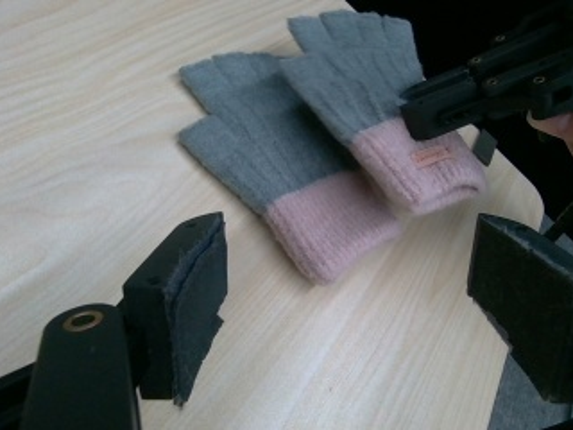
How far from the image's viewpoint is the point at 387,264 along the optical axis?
0.242 metres

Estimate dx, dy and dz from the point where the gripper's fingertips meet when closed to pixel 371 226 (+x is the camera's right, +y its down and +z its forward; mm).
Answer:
(31, -1, 110)

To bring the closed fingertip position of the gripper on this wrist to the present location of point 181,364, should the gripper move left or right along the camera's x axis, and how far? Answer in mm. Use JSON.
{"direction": "left", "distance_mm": 38}

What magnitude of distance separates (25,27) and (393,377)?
0.271 metres

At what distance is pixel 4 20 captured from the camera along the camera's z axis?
21.3 cm

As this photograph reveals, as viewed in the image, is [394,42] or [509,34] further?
[394,42]

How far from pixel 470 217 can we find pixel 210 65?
0.725 ft

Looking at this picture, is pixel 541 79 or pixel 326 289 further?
pixel 326 289

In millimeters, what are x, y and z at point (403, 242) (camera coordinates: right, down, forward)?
(79, 19, 255)

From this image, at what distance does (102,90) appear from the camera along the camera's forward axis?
0.217 m

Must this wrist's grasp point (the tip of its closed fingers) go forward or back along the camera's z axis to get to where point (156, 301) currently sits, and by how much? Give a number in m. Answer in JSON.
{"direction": "back", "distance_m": 0.042}

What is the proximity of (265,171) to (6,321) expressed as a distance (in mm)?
132

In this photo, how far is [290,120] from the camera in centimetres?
25.0

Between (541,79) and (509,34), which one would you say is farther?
(509,34)

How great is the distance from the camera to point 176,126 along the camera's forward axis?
225 millimetres

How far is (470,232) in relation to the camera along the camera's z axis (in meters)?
0.289

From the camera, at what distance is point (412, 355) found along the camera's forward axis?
0.218 metres

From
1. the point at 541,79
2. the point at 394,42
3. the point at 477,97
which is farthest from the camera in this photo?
the point at 394,42

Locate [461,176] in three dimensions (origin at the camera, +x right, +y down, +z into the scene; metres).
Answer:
(0.099, -0.022, 0.213)

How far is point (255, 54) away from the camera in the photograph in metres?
0.265

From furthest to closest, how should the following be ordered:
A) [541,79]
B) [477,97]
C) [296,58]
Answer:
[296,58] → [477,97] → [541,79]

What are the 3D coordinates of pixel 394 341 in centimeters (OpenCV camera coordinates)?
(6.2, 7.2, 21.8)

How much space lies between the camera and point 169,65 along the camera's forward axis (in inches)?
9.61

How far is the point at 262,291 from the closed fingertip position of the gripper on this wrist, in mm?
98

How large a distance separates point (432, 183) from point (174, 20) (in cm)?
19.8

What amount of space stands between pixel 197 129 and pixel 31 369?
171mm

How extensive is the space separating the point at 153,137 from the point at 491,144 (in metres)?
0.306
